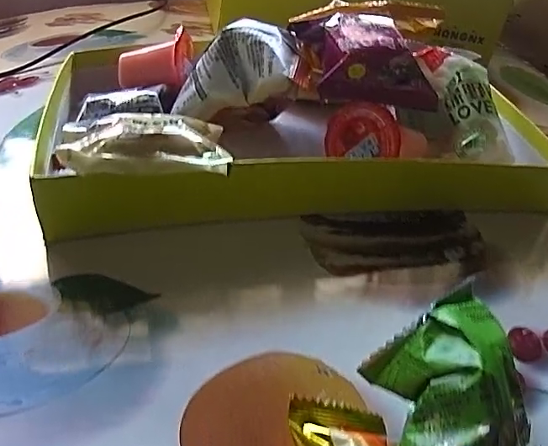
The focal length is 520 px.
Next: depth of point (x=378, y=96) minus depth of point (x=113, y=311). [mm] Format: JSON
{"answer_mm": 55}
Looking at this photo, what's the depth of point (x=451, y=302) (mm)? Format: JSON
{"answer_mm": 160}
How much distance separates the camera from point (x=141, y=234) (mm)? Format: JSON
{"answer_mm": 226}
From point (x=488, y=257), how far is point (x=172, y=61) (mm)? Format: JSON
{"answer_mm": 205}
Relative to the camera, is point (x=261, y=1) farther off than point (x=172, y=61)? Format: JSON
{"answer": true}
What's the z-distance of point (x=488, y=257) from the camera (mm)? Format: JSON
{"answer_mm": 238}
